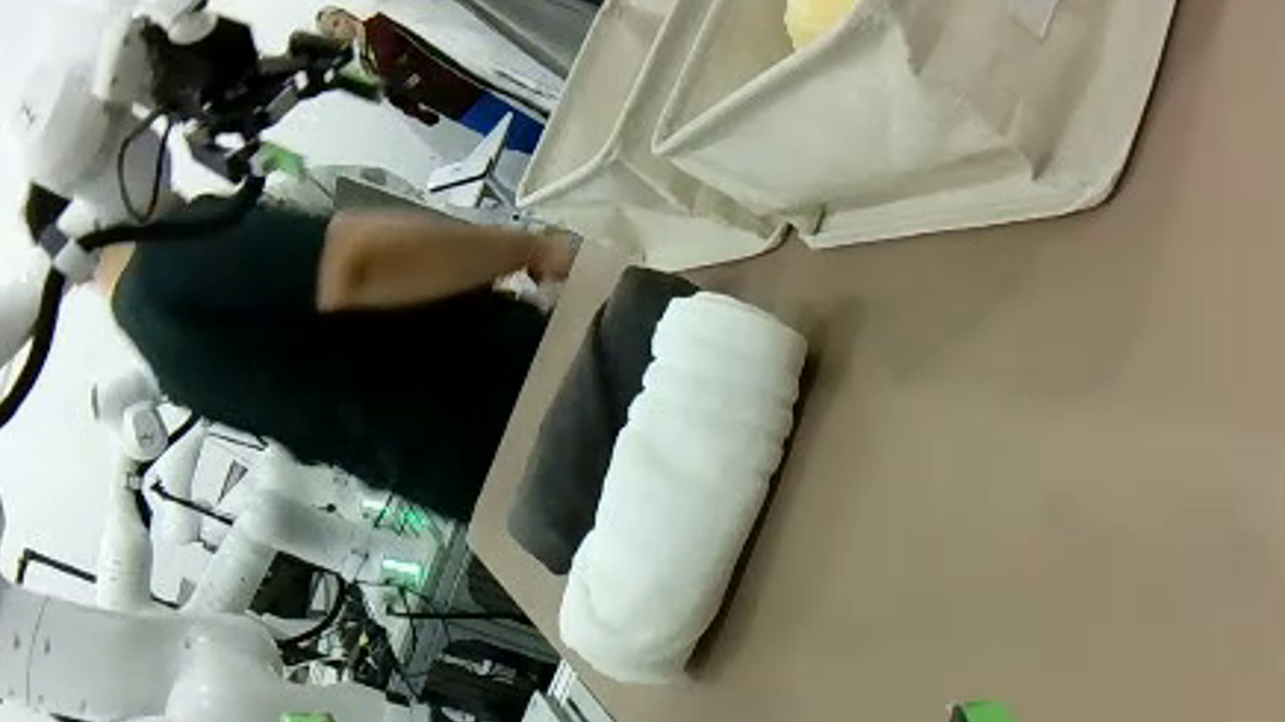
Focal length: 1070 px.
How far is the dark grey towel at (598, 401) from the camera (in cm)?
73.2
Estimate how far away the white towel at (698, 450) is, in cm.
56.2
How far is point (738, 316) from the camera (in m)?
0.561
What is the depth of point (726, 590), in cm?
58.0
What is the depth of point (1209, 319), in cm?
33.5
